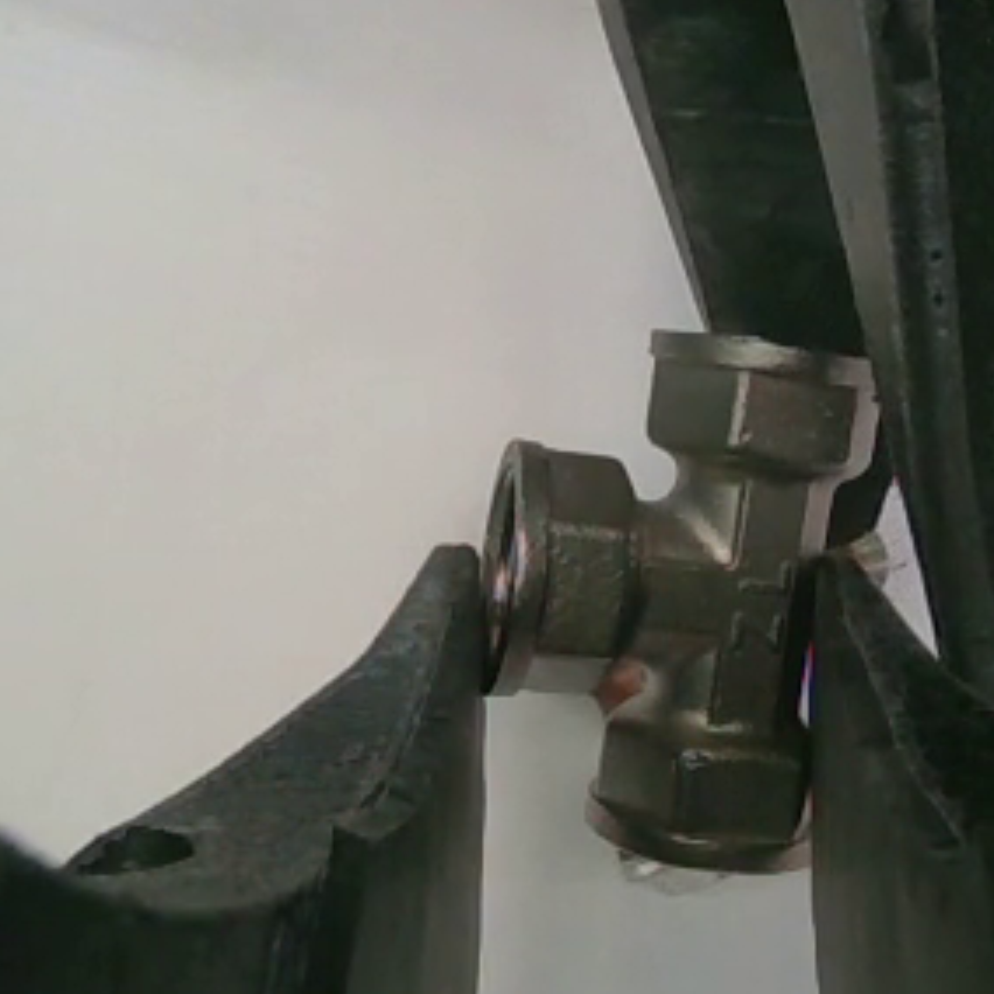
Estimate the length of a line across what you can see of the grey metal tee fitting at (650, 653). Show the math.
Real size ≈ 5.4 cm
Edge pixels: (618, 844), (705, 337)
Size in pixels = √((705 − 618)² + (844 − 337)²) = 514 px
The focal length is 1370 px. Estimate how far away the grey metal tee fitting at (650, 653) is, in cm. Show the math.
Distance from the camera = focal length × real size ÷ size in pixels = 1370 × 5.4 ÷ 514 = 14.4 cm
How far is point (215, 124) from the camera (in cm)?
30.7
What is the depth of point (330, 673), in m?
0.290
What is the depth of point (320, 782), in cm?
8.7
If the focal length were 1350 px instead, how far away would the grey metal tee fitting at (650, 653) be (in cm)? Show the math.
Distance from the camera = focal length × real size ÷ size in pixels = 1350 × 5.4 ÷ 514 = 14.2 cm
